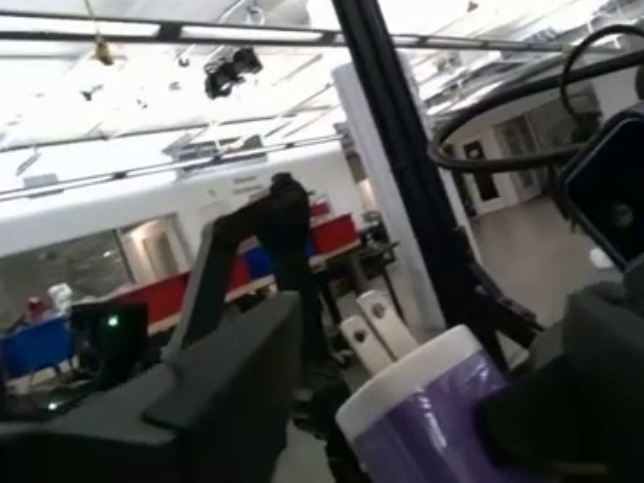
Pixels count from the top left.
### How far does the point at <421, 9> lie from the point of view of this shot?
4.30m

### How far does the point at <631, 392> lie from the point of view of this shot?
0.08m

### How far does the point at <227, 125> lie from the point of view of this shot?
5.14m

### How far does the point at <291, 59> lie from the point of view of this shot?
4.69m

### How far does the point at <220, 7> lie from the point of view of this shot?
4.19m

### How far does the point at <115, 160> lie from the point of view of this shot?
4.94m

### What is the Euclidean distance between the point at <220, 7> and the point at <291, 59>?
0.73m

